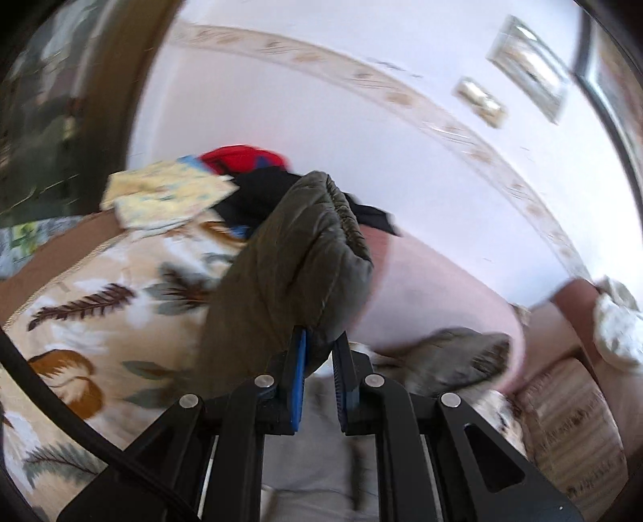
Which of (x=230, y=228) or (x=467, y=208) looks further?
(x=467, y=208)

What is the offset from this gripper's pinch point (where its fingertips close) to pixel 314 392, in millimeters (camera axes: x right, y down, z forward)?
(-8, 160, 226)

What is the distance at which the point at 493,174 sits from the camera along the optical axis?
1.935ft

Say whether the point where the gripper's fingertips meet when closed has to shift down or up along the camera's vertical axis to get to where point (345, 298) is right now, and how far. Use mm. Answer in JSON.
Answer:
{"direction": "up", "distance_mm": 21}

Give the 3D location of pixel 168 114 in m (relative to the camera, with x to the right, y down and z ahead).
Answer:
(-0.550, -0.564, 0.644)

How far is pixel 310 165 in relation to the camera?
0.688 meters

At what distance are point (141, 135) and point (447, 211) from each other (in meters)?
1.114

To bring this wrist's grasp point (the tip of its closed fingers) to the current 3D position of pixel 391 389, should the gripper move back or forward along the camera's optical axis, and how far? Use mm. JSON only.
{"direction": "back", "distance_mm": 56}

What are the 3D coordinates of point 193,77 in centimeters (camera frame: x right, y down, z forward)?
(-43.1, -65.7, 57.0)

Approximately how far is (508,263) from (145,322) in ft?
3.471

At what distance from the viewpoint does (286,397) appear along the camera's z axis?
2.99 inches

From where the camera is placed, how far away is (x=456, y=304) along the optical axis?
56.6cm

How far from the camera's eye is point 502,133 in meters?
0.518

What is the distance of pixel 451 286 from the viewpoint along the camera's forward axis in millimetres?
592

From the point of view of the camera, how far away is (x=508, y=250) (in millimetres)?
693

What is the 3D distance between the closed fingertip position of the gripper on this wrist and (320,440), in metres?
0.235

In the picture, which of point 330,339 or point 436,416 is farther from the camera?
point 330,339

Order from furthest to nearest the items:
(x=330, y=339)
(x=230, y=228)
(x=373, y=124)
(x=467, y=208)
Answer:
(x=467, y=208) → (x=373, y=124) → (x=230, y=228) → (x=330, y=339)

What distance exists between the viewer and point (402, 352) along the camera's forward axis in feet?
1.792

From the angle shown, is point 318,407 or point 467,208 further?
point 467,208

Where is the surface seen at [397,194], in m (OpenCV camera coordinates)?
(0.230, -0.221, 0.688)

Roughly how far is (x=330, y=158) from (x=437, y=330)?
1.804 ft

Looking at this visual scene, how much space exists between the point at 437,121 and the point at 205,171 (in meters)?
0.653

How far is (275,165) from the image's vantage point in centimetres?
63.0

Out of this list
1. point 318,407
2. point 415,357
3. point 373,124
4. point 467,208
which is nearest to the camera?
point 318,407

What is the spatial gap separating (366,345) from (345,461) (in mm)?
317

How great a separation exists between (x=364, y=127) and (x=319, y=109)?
0.139 meters
